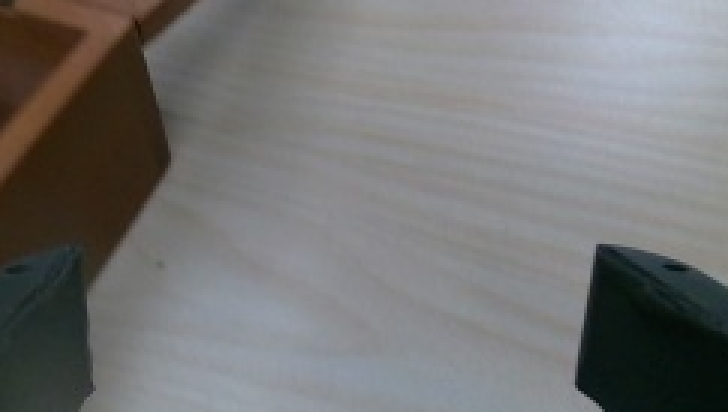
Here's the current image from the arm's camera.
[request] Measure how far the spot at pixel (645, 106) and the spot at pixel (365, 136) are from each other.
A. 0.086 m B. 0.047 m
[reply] A. 0.086 m
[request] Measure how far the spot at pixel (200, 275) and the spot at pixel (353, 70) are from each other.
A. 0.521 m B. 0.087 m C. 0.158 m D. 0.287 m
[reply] B. 0.087 m
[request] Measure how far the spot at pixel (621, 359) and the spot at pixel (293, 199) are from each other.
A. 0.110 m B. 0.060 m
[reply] A. 0.110 m
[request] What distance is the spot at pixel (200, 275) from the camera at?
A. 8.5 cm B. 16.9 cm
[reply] B. 16.9 cm
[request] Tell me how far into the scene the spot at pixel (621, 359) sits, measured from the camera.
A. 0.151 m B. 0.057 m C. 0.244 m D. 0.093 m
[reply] D. 0.093 m
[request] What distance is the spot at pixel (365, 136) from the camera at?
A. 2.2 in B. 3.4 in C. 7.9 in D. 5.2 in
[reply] C. 7.9 in
